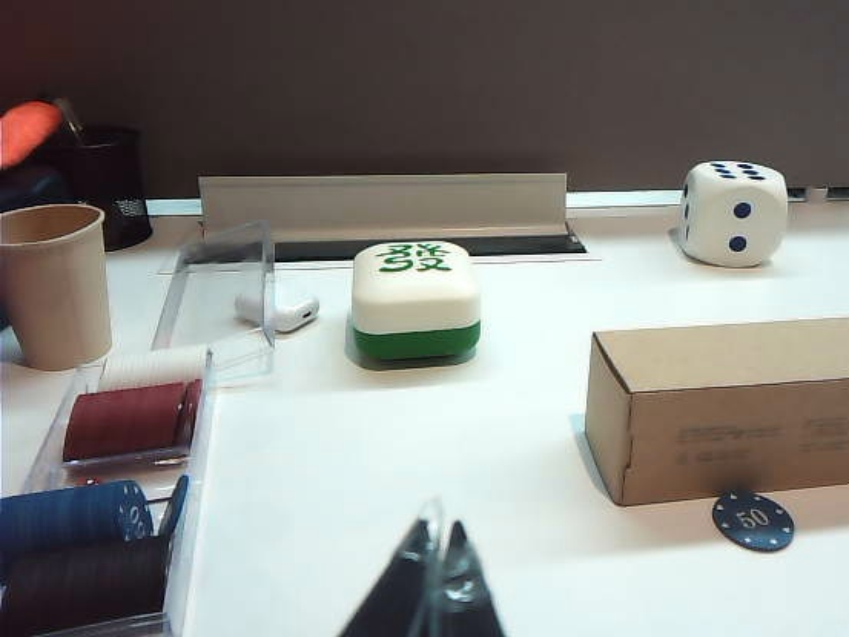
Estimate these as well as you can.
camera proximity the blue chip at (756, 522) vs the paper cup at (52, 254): the blue chip
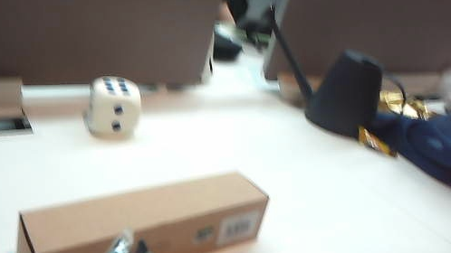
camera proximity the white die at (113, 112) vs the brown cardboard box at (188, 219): the brown cardboard box
